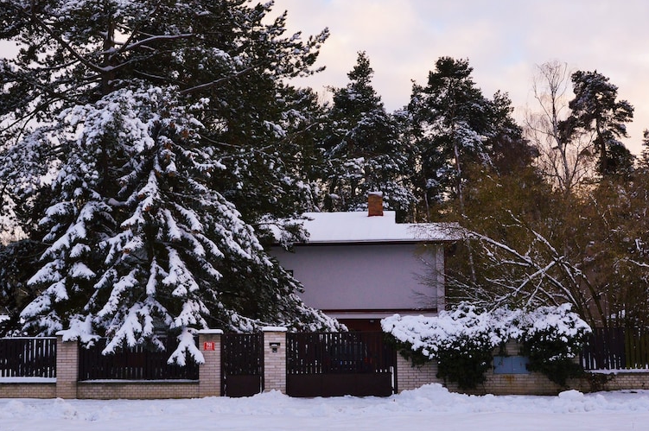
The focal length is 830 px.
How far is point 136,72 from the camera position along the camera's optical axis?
95.6 feet

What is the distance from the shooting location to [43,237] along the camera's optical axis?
90.5ft

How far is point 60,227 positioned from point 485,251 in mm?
13631

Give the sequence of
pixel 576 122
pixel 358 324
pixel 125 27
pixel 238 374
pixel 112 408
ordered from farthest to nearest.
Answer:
pixel 576 122 > pixel 358 324 > pixel 125 27 > pixel 238 374 > pixel 112 408

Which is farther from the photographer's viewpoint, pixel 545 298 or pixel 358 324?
pixel 358 324

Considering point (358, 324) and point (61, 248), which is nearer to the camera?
point (61, 248)

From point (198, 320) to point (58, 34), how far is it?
11011 mm

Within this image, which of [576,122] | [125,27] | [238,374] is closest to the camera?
[238,374]

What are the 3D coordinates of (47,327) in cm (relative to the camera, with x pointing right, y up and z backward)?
(-821, -334, -2415)

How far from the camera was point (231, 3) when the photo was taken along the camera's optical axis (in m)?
28.8

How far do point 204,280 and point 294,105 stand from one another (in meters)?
8.99

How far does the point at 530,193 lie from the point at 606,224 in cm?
479

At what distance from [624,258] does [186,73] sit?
51.7 feet

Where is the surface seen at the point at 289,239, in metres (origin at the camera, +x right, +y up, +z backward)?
(-1.34, -0.90, -31.01)

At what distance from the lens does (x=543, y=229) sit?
88.9ft

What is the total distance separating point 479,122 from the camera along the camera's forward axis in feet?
187

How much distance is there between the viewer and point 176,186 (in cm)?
2596

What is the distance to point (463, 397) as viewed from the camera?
20.3 metres

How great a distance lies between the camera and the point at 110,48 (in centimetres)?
2792

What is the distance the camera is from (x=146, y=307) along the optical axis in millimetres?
23390

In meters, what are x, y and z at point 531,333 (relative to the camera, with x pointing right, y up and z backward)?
(5.31, -3.04, -21.84)

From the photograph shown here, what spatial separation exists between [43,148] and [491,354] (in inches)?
612

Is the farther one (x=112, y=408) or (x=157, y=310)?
(x=157, y=310)
